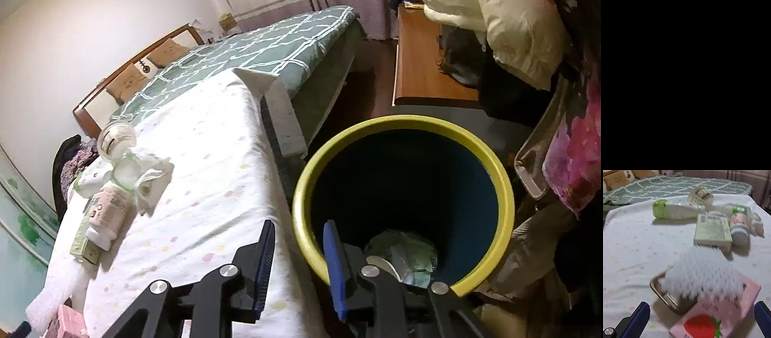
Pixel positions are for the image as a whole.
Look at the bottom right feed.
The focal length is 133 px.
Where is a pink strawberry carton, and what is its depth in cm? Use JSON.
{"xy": [707, 328], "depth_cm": 12.6}
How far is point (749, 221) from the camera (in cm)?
31.6
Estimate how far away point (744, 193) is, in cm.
136.7
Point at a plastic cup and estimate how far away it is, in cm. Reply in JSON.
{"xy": [700, 195], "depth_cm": 36.6}
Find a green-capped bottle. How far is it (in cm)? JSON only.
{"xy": [675, 211], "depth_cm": 34.7}
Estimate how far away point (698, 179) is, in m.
1.983
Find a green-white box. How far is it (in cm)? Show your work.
Position in the image: (713, 229)
Edge pixels: (695, 228), (730, 234)
Size in the image = sqrt((730 - 695)**2 + (234 - 228)**2) = 36 px
Actual size ~ 7.5 cm
Distance from the camera = focal length * actual size / size in the image = 133 * 7.5 / 36 = 27.7 cm
